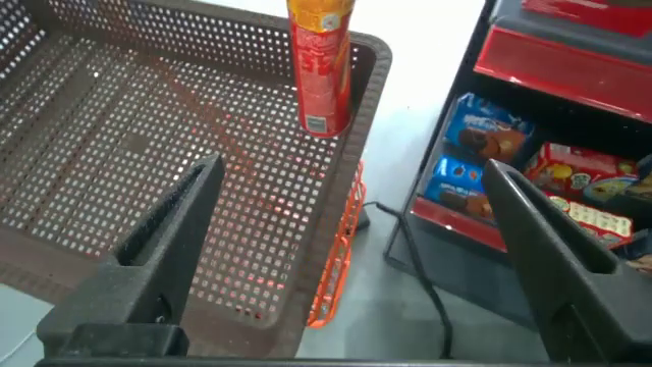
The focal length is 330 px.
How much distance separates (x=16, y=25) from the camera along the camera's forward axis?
0.475m

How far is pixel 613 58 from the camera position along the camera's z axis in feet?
0.902

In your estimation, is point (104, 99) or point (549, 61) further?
point (104, 99)

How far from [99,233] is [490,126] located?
668mm

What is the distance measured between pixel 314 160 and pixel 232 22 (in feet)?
0.665

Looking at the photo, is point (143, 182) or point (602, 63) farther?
point (143, 182)

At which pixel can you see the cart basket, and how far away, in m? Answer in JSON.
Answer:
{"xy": [122, 153], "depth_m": 0.424}

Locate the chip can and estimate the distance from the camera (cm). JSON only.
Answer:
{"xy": [322, 61], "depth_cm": 29.0}

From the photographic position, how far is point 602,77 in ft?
0.933

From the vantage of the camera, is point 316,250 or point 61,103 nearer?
point 316,250

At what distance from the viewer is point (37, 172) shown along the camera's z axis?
1.374 feet

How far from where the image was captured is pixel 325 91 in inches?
12.87

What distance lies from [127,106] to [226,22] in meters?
0.181

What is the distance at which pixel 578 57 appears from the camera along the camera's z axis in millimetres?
283

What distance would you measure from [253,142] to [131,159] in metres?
0.156

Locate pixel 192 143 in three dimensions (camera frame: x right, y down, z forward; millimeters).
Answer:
(-171, -57, 427)

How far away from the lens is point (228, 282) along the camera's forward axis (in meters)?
0.343

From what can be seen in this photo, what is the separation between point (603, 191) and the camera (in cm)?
63.1

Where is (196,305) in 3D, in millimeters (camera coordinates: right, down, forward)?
(-131, 119, 336)
